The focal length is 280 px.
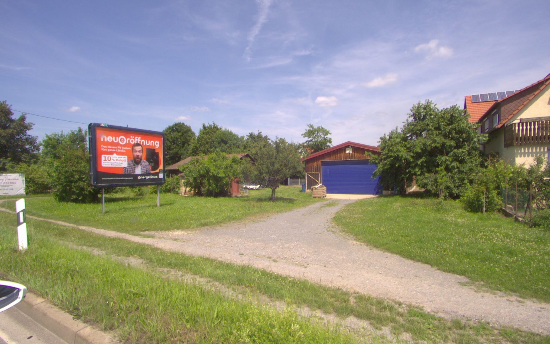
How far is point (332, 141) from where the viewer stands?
59985 mm

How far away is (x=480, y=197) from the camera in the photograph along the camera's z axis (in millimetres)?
12310

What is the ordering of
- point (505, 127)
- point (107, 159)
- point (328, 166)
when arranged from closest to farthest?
point (107, 159) < point (505, 127) < point (328, 166)

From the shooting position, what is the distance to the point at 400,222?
10327 mm

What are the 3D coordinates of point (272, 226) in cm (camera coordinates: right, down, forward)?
(-11, 185, 1092)

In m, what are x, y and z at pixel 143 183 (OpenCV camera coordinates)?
(-6.93, 0.30, 14.75)

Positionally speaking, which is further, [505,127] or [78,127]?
[78,127]

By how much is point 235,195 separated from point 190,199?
5767mm

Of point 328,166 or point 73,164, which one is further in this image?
point 328,166

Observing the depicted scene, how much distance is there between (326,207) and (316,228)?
7.18 metres

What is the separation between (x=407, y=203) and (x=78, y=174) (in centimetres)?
1967

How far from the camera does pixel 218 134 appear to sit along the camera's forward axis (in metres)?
52.0

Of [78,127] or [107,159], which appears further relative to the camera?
[78,127]

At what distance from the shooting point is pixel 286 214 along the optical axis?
47.7ft

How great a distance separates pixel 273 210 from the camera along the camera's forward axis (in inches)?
631

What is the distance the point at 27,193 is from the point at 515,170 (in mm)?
34668

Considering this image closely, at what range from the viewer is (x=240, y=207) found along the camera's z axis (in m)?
15.4

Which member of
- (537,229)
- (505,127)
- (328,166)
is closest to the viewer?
(537,229)

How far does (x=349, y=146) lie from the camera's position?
27.3 meters

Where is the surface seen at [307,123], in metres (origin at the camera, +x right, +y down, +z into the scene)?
(7.13, -11.33, 62.12)

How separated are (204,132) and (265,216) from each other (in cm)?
4452

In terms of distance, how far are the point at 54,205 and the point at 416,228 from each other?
18844mm

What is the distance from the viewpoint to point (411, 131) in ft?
67.9
